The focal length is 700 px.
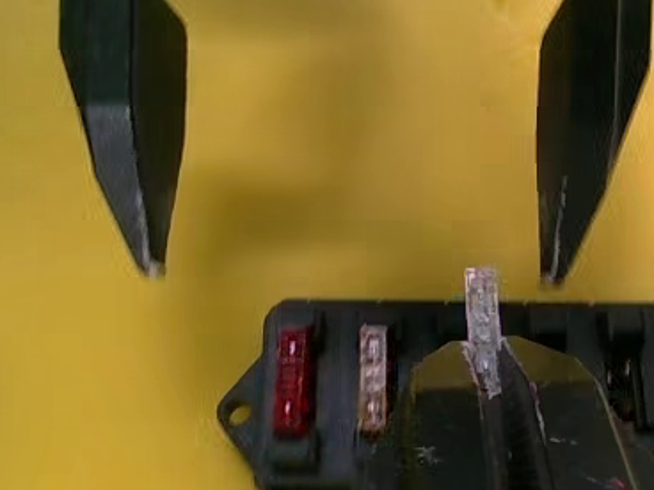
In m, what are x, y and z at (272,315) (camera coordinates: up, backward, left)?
(-0.014, -0.145, 0.011)

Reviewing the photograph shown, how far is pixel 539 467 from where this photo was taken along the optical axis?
0.212 feet

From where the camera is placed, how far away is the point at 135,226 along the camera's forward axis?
130mm

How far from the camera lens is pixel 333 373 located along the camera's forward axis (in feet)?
0.45

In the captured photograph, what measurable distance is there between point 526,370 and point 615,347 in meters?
0.07

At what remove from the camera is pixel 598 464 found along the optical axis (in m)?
0.06

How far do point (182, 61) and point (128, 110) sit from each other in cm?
2.6

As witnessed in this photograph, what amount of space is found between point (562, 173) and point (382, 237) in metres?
0.06

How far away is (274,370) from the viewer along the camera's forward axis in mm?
138

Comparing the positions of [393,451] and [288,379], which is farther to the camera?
[288,379]

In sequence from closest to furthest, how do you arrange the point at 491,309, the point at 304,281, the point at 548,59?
the point at 491,309 → the point at 548,59 → the point at 304,281

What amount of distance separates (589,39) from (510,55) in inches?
2.83

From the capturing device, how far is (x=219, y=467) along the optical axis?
0.15 metres

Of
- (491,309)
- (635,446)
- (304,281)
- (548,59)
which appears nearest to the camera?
(635,446)

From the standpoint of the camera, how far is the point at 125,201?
129 millimetres

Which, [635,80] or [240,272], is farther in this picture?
[240,272]

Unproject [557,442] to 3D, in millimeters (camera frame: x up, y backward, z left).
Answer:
(-20, -66, -23)

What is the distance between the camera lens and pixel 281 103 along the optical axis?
7.42 inches

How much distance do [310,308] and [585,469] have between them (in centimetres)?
8.6

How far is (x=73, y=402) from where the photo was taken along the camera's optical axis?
0.16 m

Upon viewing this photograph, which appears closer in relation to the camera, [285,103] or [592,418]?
[592,418]

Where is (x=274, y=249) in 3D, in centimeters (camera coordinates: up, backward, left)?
(-0.1, -16.9, 1.2)

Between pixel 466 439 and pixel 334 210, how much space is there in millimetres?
110
